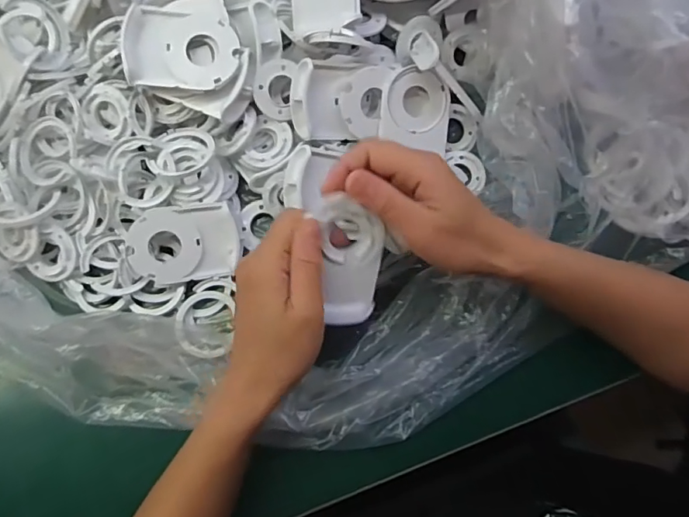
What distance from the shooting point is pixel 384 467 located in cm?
39.7

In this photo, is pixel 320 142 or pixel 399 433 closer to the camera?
pixel 399 433

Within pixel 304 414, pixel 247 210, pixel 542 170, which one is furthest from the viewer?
pixel 247 210

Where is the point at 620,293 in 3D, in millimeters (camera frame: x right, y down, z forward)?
(183, 23, 322)

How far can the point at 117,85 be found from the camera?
1.204 feet

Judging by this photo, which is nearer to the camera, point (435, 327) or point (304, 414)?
point (304, 414)

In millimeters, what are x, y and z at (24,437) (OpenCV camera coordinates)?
(-240, 134, 367)

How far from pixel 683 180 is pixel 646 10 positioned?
13.2 centimetres

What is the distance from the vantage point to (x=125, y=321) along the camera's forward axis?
36.1 centimetres

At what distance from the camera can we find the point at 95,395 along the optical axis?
0.356 metres

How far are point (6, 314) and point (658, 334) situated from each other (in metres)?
0.442

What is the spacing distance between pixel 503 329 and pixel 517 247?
9.2 centimetres

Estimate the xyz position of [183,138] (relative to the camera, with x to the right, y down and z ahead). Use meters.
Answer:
(-0.124, -0.093, 0.378)

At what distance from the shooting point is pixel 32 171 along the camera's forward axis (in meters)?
0.375

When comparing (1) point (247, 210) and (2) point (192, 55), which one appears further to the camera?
(1) point (247, 210)

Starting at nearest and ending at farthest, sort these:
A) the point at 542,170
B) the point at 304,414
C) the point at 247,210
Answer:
the point at 304,414 → the point at 542,170 → the point at 247,210

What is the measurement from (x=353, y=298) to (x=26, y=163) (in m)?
0.271

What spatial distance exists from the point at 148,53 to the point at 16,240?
0.569 ft

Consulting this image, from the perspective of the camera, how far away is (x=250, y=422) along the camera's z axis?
29.2 centimetres

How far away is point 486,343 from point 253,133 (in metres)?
0.245

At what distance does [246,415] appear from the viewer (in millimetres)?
293

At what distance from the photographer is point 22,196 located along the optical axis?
375 millimetres

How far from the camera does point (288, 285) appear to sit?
0.965 ft
